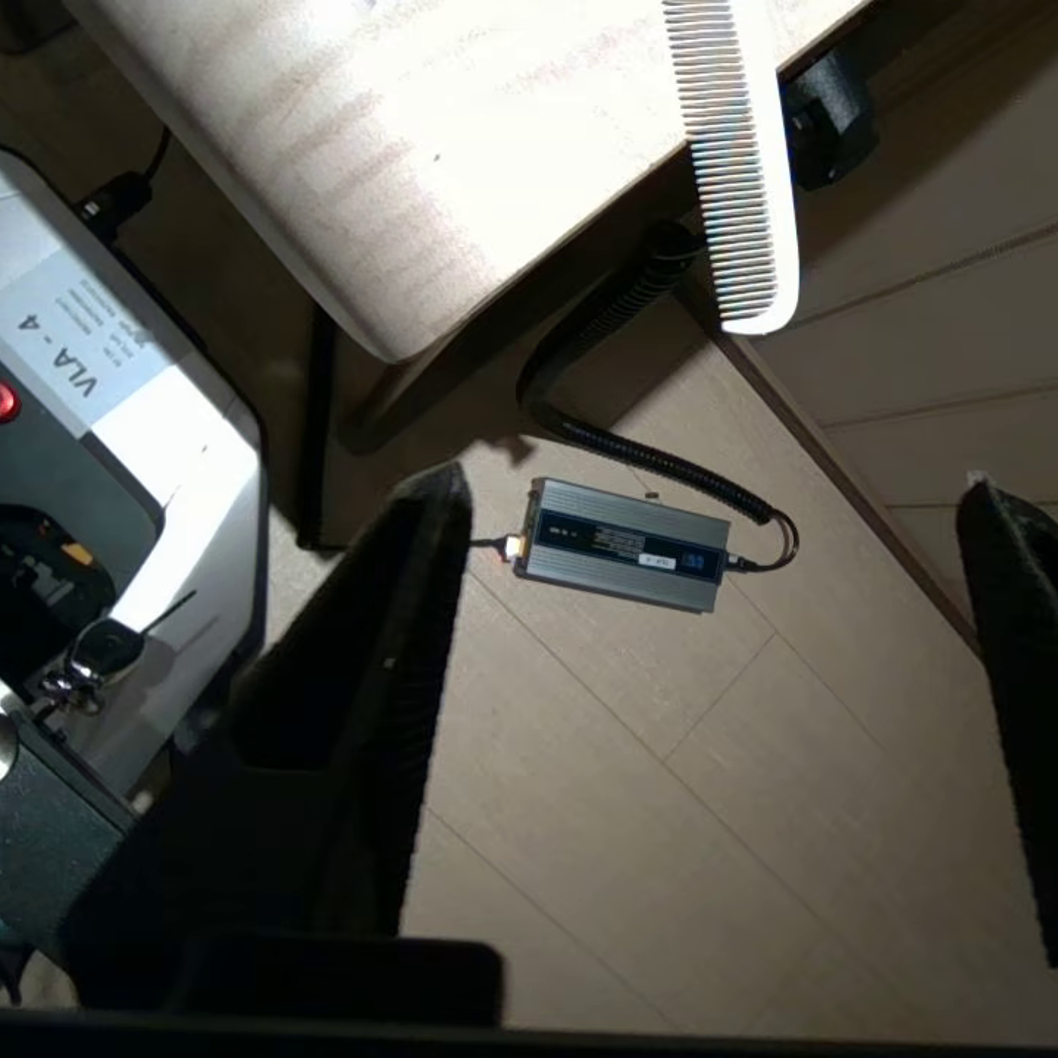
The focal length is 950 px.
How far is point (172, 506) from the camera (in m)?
0.669
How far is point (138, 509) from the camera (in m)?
0.664
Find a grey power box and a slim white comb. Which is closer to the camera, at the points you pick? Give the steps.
Grey power box: at (616, 545), depth ≈ 101.6 cm
Slim white comb: at (722, 53), depth ≈ 23.0 cm
Depths: 23.0 < 101.6
Closer: slim white comb
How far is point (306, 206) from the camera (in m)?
0.206
